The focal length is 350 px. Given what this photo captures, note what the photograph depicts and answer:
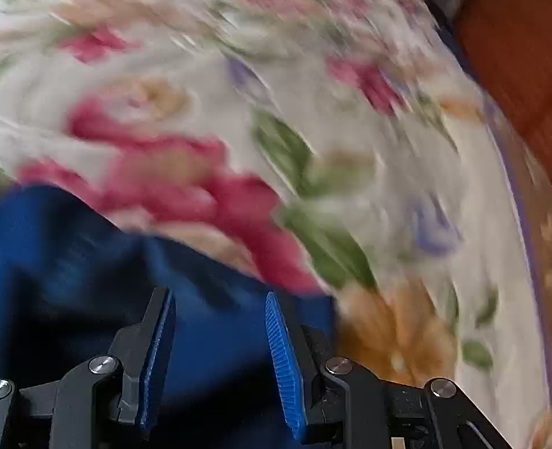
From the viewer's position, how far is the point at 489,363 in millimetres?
294

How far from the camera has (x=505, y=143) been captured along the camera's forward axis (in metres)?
0.505

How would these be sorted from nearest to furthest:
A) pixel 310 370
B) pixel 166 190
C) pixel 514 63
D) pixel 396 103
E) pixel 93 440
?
pixel 93 440, pixel 310 370, pixel 166 190, pixel 396 103, pixel 514 63

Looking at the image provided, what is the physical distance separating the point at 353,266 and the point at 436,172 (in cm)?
22.8

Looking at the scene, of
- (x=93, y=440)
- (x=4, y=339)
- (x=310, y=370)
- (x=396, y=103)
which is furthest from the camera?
(x=396, y=103)

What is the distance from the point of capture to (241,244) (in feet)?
0.884

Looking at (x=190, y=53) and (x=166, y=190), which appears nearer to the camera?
(x=166, y=190)

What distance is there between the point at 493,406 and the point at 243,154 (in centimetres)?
34.8

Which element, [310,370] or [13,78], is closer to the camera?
[310,370]

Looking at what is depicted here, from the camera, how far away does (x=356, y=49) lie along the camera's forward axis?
59.5 cm

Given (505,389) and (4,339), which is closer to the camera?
(4,339)

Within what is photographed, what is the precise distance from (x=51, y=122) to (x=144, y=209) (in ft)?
0.416

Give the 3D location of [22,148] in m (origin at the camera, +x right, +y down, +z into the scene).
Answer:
(-0.205, -0.061, 0.235)

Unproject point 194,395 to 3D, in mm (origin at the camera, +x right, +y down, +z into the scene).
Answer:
(-38, 86, 160)

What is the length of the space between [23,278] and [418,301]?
308 millimetres

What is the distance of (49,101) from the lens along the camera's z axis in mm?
274

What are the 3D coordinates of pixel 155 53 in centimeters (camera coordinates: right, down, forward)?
(-13.9, -20.6, 37.6)

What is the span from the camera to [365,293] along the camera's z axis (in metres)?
0.287

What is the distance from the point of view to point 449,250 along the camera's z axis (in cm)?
36.5

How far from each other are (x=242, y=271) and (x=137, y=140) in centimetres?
14.6

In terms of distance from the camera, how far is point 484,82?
99.8cm

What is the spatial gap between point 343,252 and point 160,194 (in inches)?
6.27

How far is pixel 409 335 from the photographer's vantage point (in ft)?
0.926
